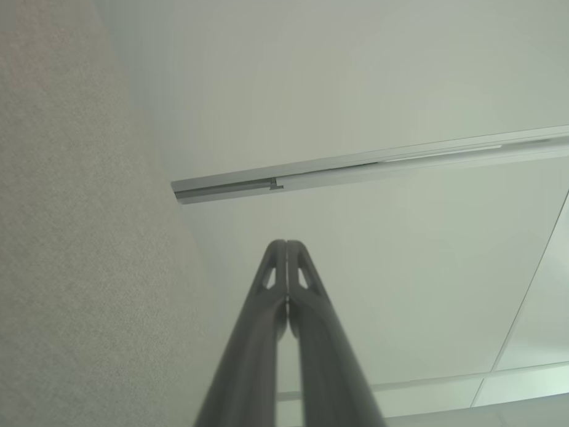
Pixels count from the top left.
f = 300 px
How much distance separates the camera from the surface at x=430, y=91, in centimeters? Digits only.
66.3

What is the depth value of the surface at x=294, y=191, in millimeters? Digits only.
763

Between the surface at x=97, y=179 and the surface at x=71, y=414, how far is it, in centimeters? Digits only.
16.4

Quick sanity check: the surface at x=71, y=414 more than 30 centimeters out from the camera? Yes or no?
No

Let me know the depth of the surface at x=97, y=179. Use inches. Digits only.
9.4

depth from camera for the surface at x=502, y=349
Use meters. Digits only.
1.148

